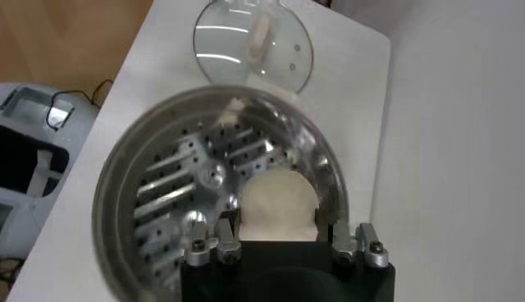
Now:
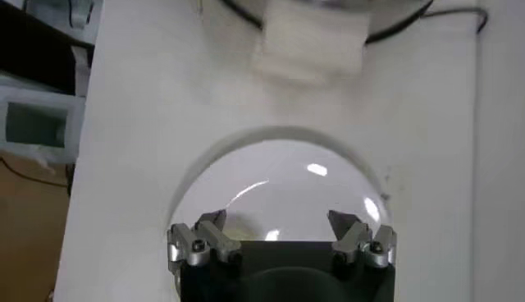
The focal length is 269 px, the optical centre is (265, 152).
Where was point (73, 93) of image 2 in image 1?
[25, 192]
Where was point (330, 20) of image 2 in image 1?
out of view
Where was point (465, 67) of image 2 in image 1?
hidden
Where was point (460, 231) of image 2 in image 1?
out of view
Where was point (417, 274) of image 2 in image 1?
out of view
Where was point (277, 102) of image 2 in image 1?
out of view
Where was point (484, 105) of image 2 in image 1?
out of view
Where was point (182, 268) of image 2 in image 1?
on the gripper
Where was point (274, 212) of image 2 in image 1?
out of view
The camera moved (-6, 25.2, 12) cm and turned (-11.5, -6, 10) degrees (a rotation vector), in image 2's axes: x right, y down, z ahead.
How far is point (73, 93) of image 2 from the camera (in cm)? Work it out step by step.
Match in image 1: (25, 192)
Lens distortion: small
Corrected for the turn = (25, 192) rotated by (11.5, 6, -10) degrees = (81, 172)
Disparity in y = 172 - 93 = 79 px
Pixels from centre = 172 - 152 = 20 px
Depth = (focal length × move down - pixels from centre × move ahead) / disparity = (269 × 25.2 - 20 × 12) / 79 = (6778.8 - 240) / 79 = 6538.8 / 79 = 82.8 cm
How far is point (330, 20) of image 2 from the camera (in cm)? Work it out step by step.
Match in image 1: out of view, so can't triangulate
Depth by eye ≈ 20.0 cm
